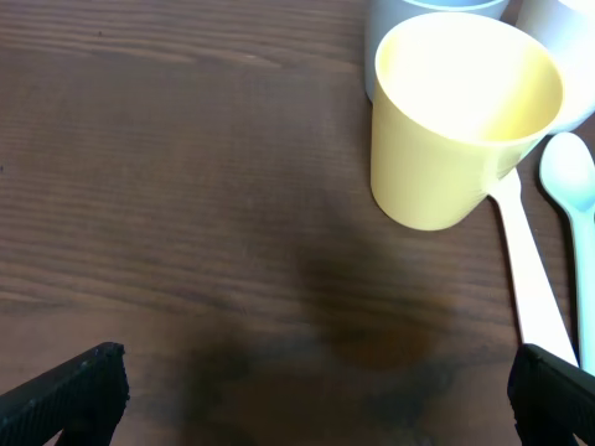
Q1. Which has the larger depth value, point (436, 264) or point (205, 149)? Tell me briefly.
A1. point (205, 149)

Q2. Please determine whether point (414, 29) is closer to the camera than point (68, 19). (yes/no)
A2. Yes

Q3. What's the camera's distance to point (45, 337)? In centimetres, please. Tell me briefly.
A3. 19.0 centimeters from the camera.

